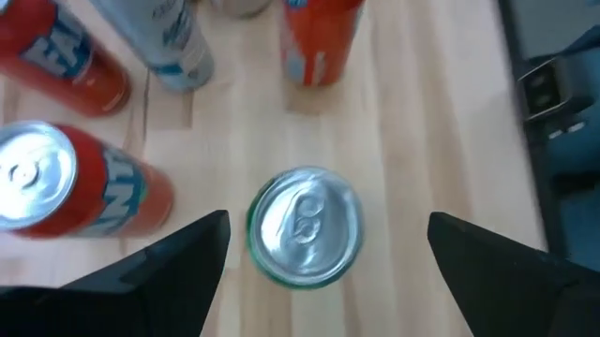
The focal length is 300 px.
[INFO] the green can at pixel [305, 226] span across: 6 cm
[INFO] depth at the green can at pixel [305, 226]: 15 cm
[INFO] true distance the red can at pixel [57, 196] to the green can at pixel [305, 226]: 12 cm
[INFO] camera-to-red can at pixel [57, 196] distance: 15 cm
